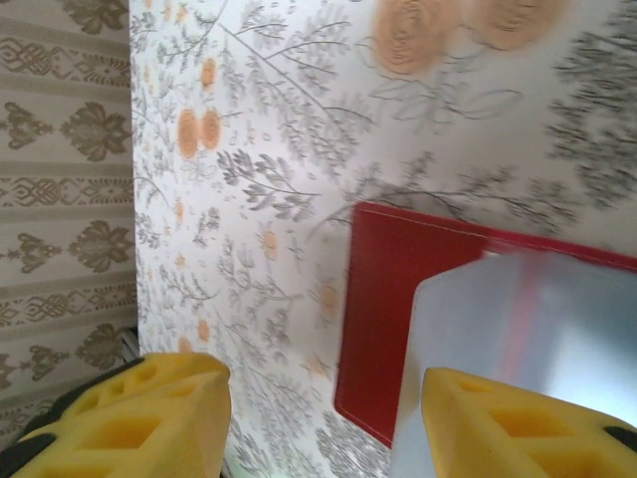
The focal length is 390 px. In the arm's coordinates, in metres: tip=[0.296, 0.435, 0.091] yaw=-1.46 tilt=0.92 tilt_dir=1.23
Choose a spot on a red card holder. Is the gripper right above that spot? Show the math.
Red card holder: pixel (401, 248)
Where the gripper would land: (475, 325)
Gap right in the image: about -0.033 m
Gap up in the image: about 0.026 m
Image right, in the arm's axes = (cos(yaw), sin(yaw)) = (cos(-1.46), sin(-1.46)) = (0.111, -0.994)
Image up, in the arm's axes = (-sin(yaw), cos(yaw)) = (0.994, 0.111)
Move = gap right * image right + gap up * image up = -0.033 * (0.111, -0.994) + 0.026 * (0.994, 0.111) = (0.022, 0.036) m
Target = tip + move = (0.296, 0.435) + (0.022, 0.036) = (0.318, 0.471) m
Length of the move = sqrt(0.022^2 + 0.036^2) = 0.042 m
Lined up (within 0.02 m)? 0.042 >= 0.02, so no
